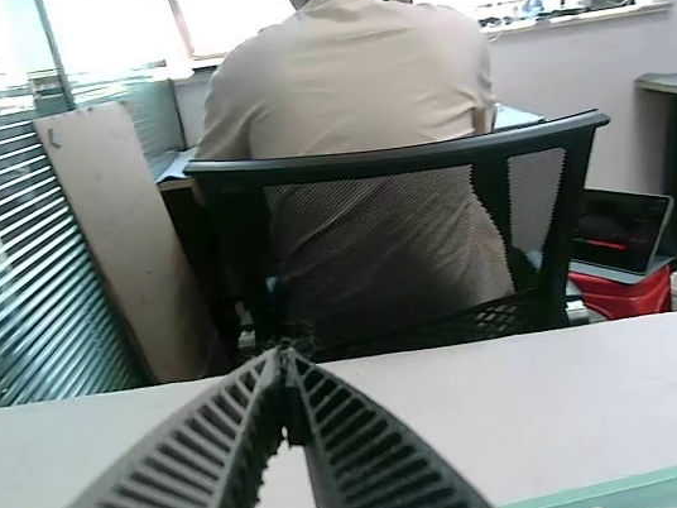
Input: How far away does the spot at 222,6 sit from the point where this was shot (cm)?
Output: 215.7
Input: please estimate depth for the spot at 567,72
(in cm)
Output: 227.0
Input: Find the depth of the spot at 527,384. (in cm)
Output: 46.5
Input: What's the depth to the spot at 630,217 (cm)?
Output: 141.6
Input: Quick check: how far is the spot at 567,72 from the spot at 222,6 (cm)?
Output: 135.2
